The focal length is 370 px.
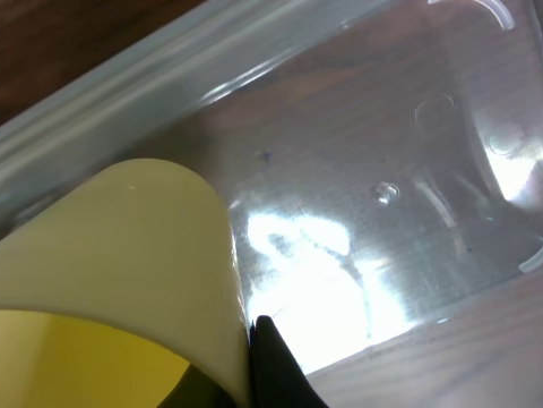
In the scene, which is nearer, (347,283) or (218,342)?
(218,342)

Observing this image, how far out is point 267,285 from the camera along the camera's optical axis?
0.636 ft

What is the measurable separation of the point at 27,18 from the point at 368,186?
0.171 m

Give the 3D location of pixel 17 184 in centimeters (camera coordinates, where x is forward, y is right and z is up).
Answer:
(16.9, -12.5, 1.0)

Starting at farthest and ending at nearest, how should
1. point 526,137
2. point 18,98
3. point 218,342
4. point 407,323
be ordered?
1. point 407,323
2. point 526,137
3. point 18,98
4. point 218,342

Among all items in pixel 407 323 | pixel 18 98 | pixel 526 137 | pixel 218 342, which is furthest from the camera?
pixel 407 323

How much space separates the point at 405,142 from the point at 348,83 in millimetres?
39

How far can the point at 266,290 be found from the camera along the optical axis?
195 millimetres

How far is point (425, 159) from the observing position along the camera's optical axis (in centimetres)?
18.0

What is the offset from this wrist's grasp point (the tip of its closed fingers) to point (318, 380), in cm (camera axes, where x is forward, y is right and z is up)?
(12.1, 3.6, -6.8)

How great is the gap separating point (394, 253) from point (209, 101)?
11.9cm

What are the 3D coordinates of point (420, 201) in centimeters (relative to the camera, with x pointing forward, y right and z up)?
(18.6, 7.2, 0.1)

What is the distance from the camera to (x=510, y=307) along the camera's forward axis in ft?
0.689

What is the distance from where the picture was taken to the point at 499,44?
0.167 m

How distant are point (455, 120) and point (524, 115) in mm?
31

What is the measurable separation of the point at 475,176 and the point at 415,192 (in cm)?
2.9

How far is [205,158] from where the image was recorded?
17.1 cm

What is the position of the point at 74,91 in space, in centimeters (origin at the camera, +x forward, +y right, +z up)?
(15.8, -8.9, 5.1)

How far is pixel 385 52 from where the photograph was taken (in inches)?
6.46

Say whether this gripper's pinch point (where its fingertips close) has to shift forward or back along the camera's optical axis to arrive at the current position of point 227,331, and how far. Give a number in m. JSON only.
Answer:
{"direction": "back", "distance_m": 0.019}

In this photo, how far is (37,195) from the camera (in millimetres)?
171

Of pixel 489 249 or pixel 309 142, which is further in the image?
pixel 489 249

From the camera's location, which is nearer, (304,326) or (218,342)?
(218,342)

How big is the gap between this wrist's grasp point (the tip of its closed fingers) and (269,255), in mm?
95

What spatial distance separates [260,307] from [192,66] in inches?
4.94

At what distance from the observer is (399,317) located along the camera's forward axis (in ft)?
0.674

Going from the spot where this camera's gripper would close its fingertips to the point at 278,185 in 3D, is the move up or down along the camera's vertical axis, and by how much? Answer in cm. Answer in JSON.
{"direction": "up", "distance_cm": 4.3}
